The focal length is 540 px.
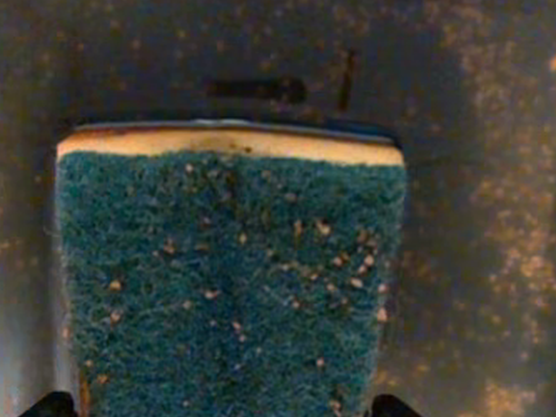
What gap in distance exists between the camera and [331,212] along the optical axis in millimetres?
79

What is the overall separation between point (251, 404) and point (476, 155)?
0.065 meters

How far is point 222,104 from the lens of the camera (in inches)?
4.05

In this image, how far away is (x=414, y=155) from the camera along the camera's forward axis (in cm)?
10.8

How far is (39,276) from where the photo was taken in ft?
0.339

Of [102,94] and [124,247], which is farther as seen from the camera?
[102,94]

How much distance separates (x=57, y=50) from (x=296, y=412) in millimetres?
76

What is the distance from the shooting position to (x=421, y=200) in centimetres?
11.0

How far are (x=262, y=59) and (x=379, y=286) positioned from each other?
4.8 cm

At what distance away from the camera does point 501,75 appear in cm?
10.8

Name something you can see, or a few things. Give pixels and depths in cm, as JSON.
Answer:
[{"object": "sponge", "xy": [231, 331], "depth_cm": 7.9}]

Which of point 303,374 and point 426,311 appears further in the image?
point 426,311

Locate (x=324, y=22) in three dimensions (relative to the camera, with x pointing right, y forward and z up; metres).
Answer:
(0.008, 0.103, 0.034)

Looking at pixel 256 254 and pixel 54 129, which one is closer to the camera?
pixel 256 254

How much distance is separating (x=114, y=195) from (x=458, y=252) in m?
0.070

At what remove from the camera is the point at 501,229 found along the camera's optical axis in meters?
0.112

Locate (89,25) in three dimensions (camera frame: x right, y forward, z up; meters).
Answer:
(-0.035, 0.098, 0.034)

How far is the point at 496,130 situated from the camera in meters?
0.109
